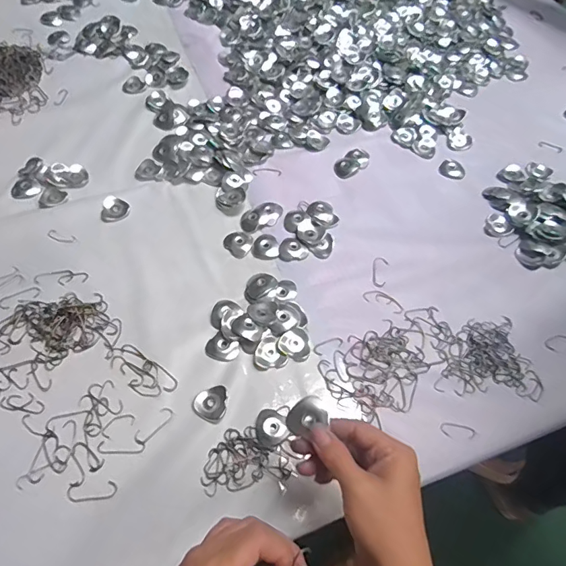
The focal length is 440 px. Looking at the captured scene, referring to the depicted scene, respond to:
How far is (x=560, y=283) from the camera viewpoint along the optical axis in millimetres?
547

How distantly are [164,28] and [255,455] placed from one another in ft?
2.470

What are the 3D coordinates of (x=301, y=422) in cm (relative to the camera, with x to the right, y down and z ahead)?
(1.5, 11.0, 35.0)

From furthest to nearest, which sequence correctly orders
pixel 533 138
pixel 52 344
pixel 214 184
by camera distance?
pixel 533 138
pixel 214 184
pixel 52 344

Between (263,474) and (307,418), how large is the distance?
0.110 metres

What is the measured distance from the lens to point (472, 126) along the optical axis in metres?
0.693

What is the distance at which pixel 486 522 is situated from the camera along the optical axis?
44.08 inches

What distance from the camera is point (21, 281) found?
52.0cm

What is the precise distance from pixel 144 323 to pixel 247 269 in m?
0.136

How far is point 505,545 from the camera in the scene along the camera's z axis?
3.523ft

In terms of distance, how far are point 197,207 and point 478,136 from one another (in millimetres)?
442

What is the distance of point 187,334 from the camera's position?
1.626ft

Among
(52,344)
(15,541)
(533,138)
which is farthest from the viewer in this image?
(533,138)

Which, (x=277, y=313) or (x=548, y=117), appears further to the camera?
(x=548, y=117)

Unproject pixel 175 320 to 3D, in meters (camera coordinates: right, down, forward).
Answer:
(-0.122, 0.042, 0.504)

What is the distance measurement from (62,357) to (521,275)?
1.786 ft

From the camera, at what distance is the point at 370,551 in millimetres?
292

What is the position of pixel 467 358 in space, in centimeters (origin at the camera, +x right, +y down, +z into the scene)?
(20.6, 8.4, 49.4)

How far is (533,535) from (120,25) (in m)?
1.653

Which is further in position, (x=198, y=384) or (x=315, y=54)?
(x=315, y=54)

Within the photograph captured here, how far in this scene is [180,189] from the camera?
606 mm

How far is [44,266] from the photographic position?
531 millimetres
